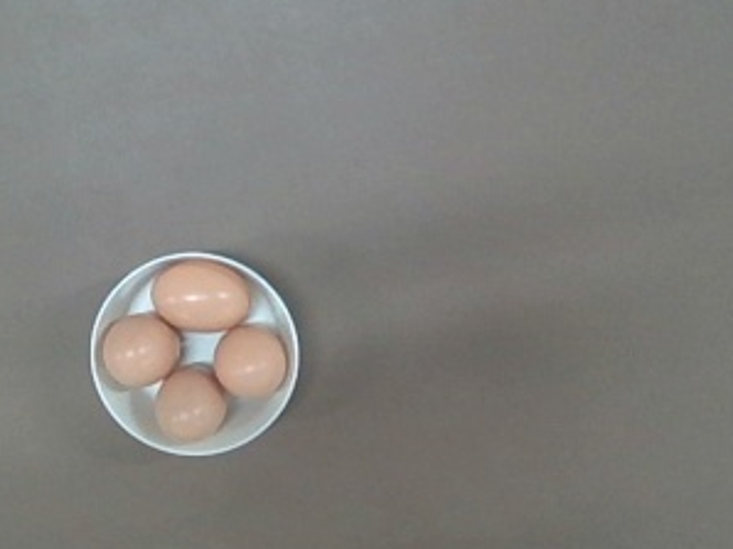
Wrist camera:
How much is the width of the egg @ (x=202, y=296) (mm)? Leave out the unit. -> 55
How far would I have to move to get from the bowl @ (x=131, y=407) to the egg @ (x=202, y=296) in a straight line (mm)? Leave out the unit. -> 82
